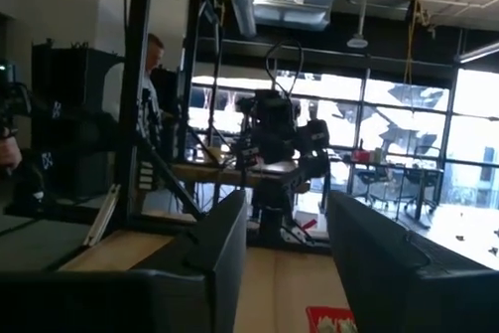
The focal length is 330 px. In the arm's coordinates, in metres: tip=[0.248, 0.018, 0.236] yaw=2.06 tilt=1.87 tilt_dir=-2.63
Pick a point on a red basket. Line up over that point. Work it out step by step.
Red basket: pixel (316, 312)
Spot straight below the gripper: below the picture
Offset right in the picture ≈ 0.075 m
Offset up in the picture ≈ 0.293 m
Picture right, in the arm's axes = (cos(yaw), sin(yaw)) = (cos(2.06), sin(2.06)) = (-0.470, 0.883)
Picture up, in the arm's axes = (-sin(yaw), cos(yaw)) = (-0.883, -0.470)
Move = offset right × picture right + offset up × picture up = 0.075 × (-0.470, 0.883) + 0.293 × (-0.883, -0.470) = (-0.294, -0.071) m
Goal = tip + move = (0.248, 0.018) + (-0.294, -0.071) = (-0.046, -0.053) m
Length of the move = √((-0.294)² + (-0.071)²) = 0.302 m
Lined up before the move (within 0.02 m)? 0.302 ≥ 0.02, so no
